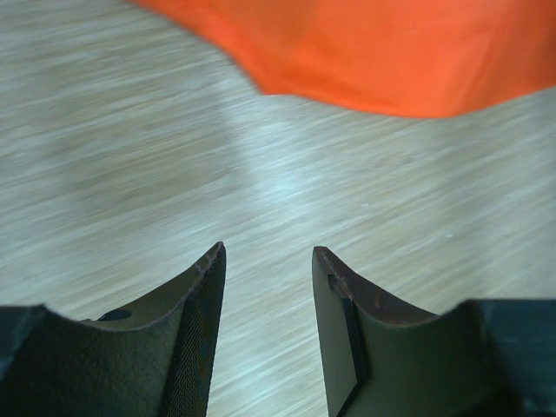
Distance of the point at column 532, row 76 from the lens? The point at column 532, row 76 is at a depth of 29 cm.
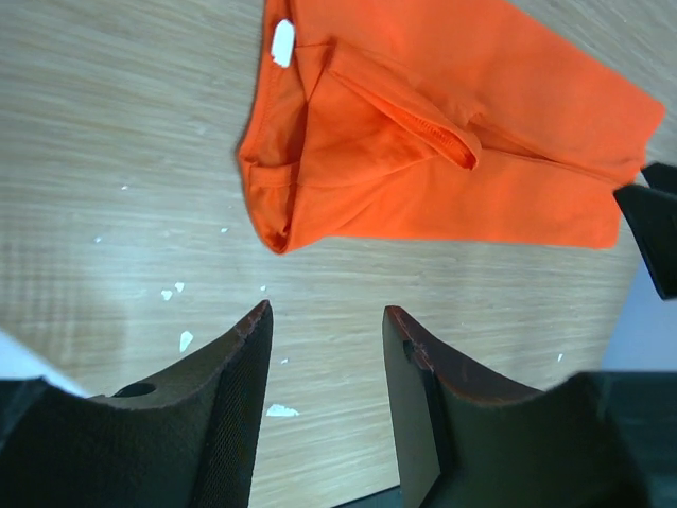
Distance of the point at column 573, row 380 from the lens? The point at column 573, row 380 is at a depth of 4 cm.
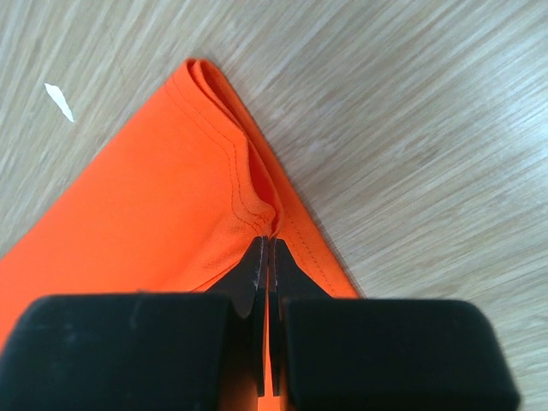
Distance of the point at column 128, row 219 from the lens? The point at column 128, row 219 is at a depth of 22 cm.
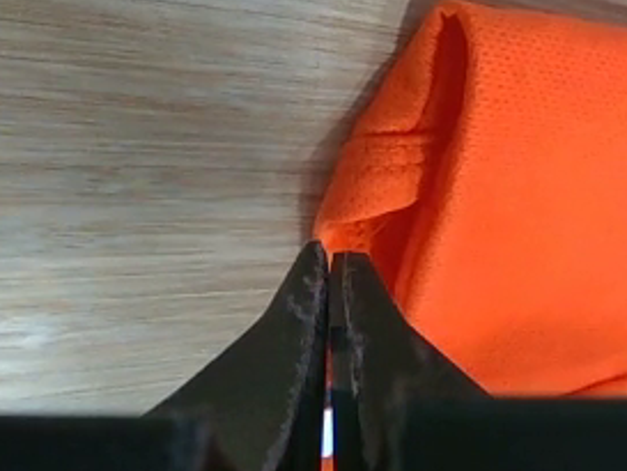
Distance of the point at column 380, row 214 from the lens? The point at column 380, row 214 is at a depth of 17 cm.
